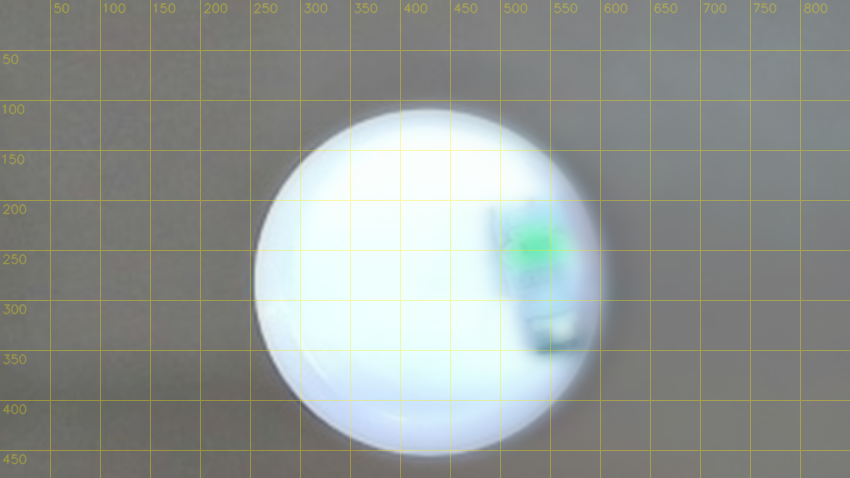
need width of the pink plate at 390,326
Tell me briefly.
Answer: Maybe 18.5cm.
